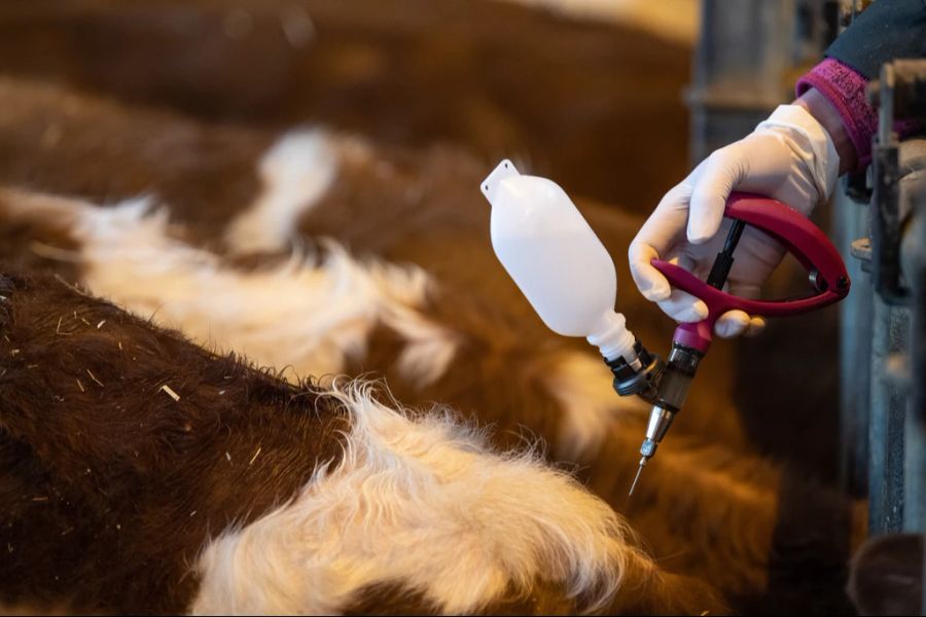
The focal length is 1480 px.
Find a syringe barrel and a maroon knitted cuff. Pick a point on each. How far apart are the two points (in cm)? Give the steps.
Syringe barrel: pixel (678, 376), depth ≈ 80.2 cm
Maroon knitted cuff: pixel (845, 102), depth ≈ 85.0 cm
Offset in the image plane ≈ 18.6 cm
Depth offset = 85.0 − 80.2 = 4.8 cm
Straight-line distance = √(offset in the image plane² + depth offset²) = √(18.6² + 4.8²) = 19.2 cm
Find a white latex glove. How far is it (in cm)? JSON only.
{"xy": [703, 202], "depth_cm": 80.0}
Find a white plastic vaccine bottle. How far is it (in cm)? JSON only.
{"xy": [557, 259], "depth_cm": 77.3}
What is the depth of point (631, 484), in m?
0.995
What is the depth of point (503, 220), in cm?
77.5
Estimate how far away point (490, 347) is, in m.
1.075
